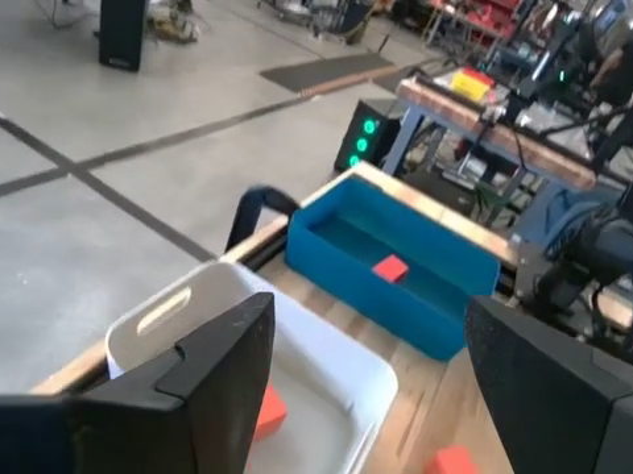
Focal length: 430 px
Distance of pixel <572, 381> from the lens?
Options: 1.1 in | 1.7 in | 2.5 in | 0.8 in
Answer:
2.5 in
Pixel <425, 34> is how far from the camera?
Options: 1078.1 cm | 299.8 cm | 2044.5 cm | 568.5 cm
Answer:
568.5 cm
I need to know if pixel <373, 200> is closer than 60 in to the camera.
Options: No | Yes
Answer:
Yes
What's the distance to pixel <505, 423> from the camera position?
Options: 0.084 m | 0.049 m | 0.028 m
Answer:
0.084 m
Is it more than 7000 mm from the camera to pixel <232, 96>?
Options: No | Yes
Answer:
No
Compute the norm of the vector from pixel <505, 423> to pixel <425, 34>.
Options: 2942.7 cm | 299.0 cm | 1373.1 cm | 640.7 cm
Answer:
640.7 cm
